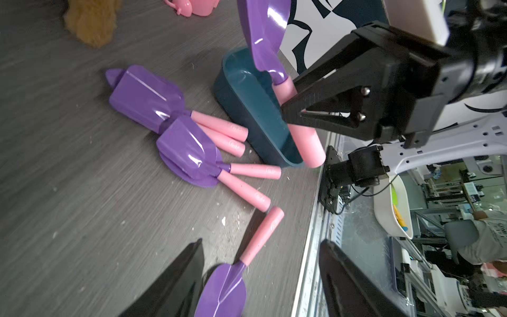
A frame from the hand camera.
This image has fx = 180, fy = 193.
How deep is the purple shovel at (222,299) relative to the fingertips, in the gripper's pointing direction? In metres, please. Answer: 0.070
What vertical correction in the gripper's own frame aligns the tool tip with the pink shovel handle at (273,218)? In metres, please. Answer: 0.145 down
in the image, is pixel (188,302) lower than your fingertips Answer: yes
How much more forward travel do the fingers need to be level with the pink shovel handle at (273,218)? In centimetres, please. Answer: 16.3
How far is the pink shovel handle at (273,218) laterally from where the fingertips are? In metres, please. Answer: 0.028 right
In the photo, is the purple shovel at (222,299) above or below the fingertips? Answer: below
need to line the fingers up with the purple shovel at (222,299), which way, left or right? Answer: left
